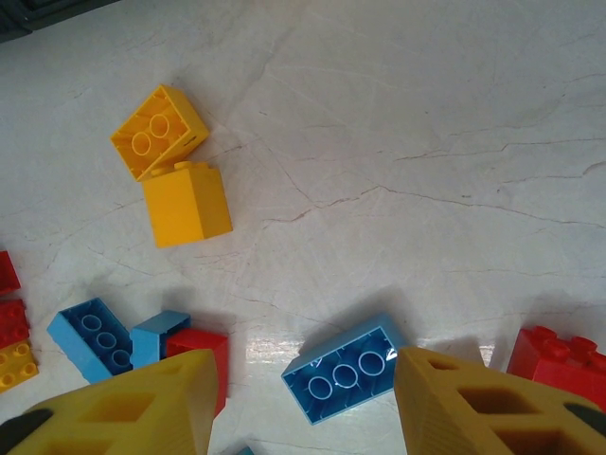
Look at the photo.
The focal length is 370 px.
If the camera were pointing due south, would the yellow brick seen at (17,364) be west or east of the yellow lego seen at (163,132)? east
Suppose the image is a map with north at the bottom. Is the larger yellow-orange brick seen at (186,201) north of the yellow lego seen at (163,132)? yes
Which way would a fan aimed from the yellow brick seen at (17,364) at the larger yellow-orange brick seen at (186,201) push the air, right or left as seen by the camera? right
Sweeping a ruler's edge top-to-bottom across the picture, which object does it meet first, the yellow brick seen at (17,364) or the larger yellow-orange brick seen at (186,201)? the larger yellow-orange brick
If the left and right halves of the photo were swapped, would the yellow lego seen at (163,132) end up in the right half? yes
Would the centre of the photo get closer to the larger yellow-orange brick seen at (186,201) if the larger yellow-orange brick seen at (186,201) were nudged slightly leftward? no
